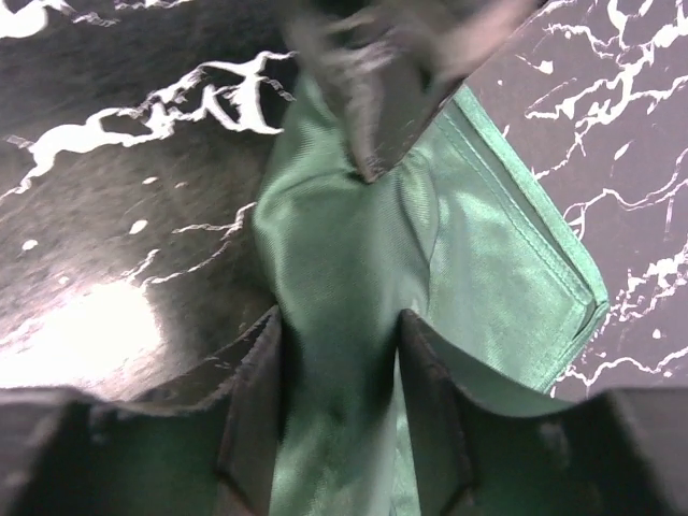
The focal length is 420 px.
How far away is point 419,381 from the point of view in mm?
101

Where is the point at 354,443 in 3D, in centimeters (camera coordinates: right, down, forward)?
(0.2, 5.6, 12.9)

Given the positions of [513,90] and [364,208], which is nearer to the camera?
[364,208]

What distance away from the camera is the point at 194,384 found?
81 millimetres

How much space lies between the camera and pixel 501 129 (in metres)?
0.177

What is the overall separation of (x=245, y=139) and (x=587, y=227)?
6.38 inches

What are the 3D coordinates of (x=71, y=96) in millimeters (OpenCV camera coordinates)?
(-82, -49, 124)

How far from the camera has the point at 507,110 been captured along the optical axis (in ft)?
0.580

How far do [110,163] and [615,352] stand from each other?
24.3 cm

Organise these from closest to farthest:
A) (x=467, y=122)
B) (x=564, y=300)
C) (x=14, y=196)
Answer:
(x=14, y=196) → (x=467, y=122) → (x=564, y=300)

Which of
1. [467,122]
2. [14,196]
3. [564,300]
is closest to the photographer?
[14,196]

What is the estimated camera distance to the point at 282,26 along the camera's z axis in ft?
0.465

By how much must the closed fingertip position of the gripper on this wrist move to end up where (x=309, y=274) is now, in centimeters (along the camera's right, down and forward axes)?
(-1.0, -1.6, -1.7)

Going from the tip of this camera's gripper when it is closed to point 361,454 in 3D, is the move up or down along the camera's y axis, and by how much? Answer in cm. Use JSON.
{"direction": "down", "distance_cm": 4.0}

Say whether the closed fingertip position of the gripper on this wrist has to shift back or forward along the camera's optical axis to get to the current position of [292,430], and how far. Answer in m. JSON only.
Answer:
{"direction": "back", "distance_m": 0.019}

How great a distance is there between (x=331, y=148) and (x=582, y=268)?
14.1 centimetres

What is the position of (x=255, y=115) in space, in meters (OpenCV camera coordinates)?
(-0.031, -0.050, 0.142)

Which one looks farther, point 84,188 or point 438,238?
point 438,238

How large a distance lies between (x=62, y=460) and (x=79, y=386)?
0.118 meters

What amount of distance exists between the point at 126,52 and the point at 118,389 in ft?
0.351

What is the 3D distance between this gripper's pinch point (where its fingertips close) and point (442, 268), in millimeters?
51

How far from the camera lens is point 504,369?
0.633 feet

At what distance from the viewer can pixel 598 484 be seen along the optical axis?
0.111ft

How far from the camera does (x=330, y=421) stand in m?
0.130

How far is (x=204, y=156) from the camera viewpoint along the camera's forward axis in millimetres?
138

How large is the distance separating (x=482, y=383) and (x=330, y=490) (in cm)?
7.4
